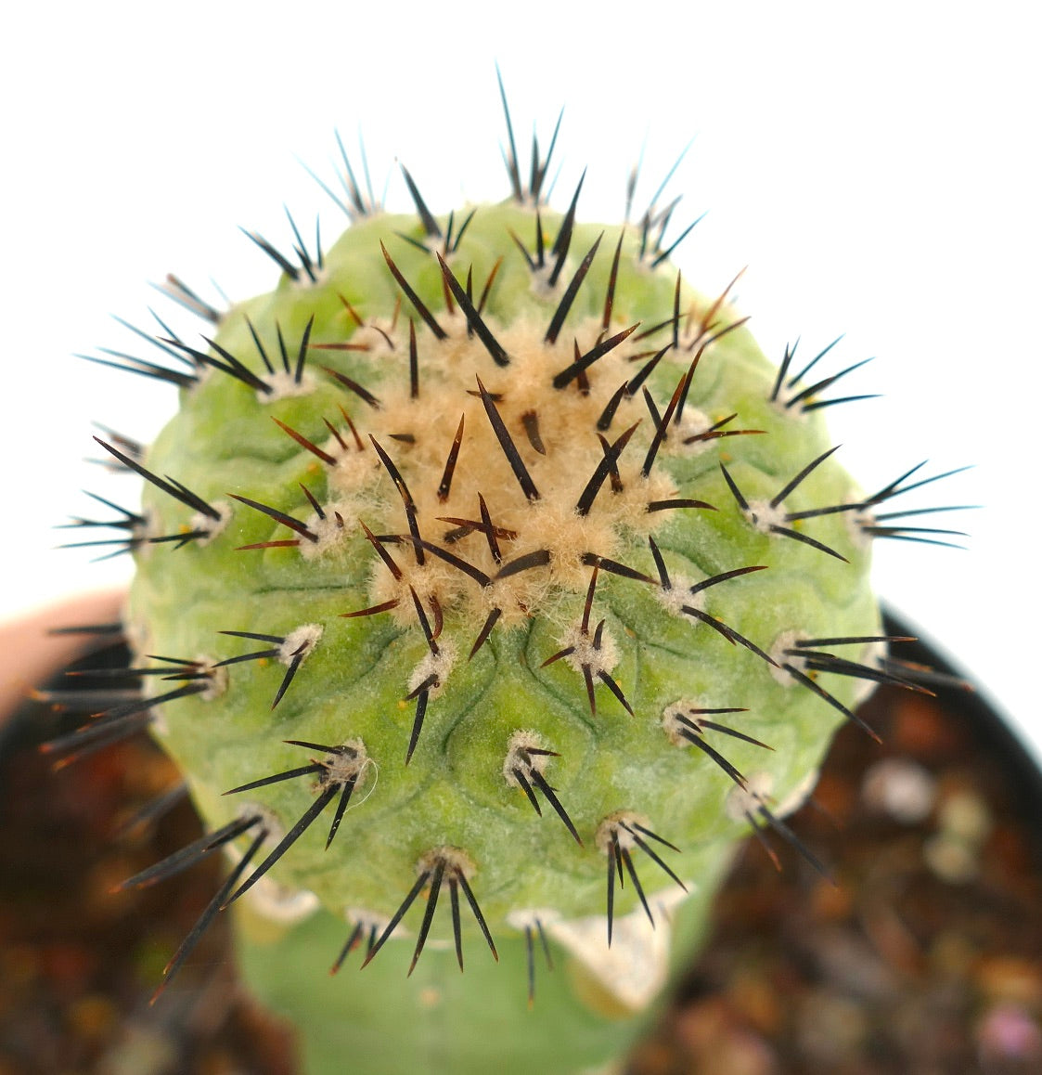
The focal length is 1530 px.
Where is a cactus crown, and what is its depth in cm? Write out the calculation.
Location: (489, 578)
Endpoints: (50, 746), (907, 475)
Apparent span = √((907 - 50)² + (746 - 475)²) = 899 px
True span ≈ 4.9 cm
Distance = focal length × true span / apparent span = 1530 × 4.9 / 899 = 8.3 cm
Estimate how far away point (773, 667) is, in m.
0.083
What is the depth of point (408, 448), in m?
0.084
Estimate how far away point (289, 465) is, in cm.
8.5
